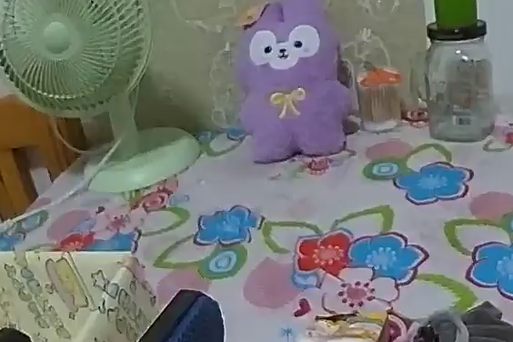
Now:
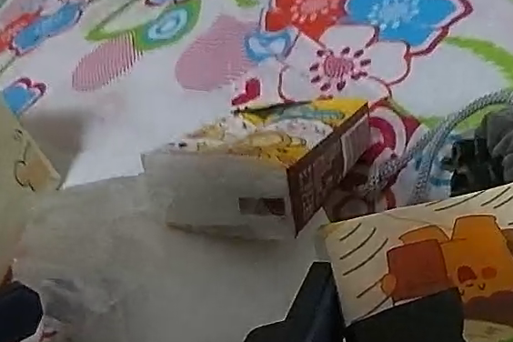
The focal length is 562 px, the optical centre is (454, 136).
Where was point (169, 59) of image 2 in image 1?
[236, 286]
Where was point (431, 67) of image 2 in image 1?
[412, 292]
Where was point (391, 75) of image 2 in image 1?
[389, 297]
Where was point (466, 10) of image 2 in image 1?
[425, 256]
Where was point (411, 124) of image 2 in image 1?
[407, 322]
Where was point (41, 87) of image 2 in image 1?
hidden
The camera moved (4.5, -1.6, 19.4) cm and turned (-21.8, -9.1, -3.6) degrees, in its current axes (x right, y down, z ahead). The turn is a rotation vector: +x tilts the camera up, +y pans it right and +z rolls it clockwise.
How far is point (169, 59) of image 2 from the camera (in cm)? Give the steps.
In image 1: (236, 286)
Lens distortion: too large to triangulate
Depth by eye ≈ 28.0 cm
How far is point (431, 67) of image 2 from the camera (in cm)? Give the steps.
In image 1: (412, 292)
Lens distortion: small
Without the rotation = (412, 292) rotated by (21.8, 9.1, 3.6) degrees = (500, 74)
Parallax in x = 500 - 431 = 69 px
Pixels from centre = 500 - 454 = 46 px
Depth = (focal length · move right - pixels from centre · move ahead) / parallax = (562 · 4.5 - 46 · 19.4) / 69 = (2529 - 892.4) / 69 = 1636.6 / 69 = 23.7 cm
